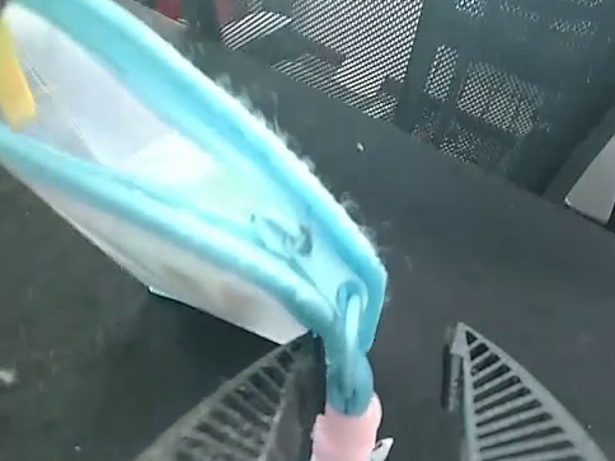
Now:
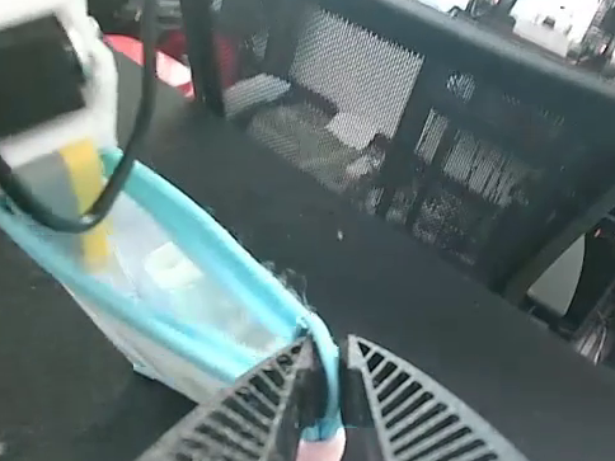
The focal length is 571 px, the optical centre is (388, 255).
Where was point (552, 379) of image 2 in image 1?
[606, 270]
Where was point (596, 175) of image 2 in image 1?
out of view
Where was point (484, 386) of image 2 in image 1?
[533, 282]
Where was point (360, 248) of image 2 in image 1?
[380, 156]
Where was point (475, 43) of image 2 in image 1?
out of view
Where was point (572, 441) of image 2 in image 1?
out of view
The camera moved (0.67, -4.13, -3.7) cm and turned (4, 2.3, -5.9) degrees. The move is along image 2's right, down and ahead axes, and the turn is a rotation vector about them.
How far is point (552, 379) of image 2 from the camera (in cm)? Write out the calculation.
Same point in image 1: (606, 270)
Lens distortion: small
Corrected for the turn = (606, 270) rotated by (-4, -2.3, 5.9) degrees = (577, 330)
Disparity in y = 330 - 379 = -49 px
Pixels from centre = 330 - 255 = 75 px
Depth = (focal length * move down - pixels from centre * move ahead) / disparity = (571 * (-4.13) - 75 * (-3.7)) / (-49) = (-2358.23 - (-277.5)) / (-49) = -2080.73 / (-49) = 42.5 cm
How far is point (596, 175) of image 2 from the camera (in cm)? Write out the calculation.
Same point in image 1: out of view, so can't triangulate
Depth by eye ~ 47.0 cm
